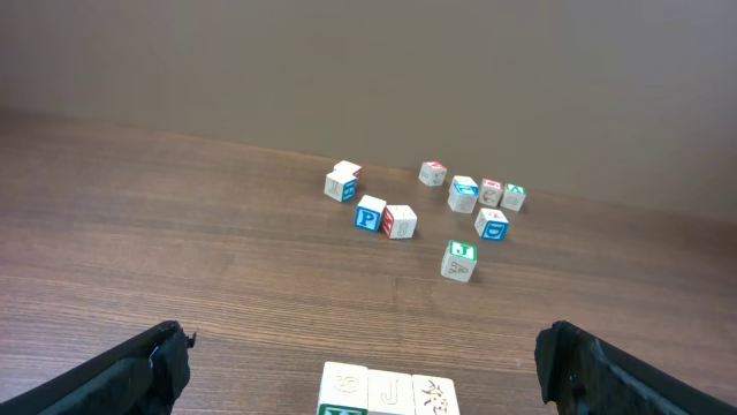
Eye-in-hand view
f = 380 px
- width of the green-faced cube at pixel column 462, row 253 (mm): 34
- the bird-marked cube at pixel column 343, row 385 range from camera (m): 0.239
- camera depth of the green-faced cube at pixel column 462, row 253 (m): 0.397
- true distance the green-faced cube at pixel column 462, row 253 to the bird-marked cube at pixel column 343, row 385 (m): 0.207
